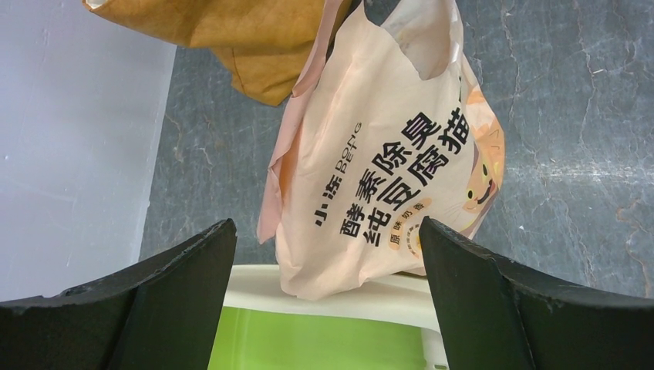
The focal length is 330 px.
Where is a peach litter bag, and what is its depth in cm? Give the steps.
Position in the image: (387, 159)
Edges: (380, 26), (380, 275)
Size in pixels = 275 - 26 = 249 px
Actual size: about 17.6 cm
Depth = focal length * actual size / size in pixels = 330 * 17.6 / 249 = 23.3 cm
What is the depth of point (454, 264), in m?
0.11
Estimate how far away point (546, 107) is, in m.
0.37
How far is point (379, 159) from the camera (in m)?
0.23
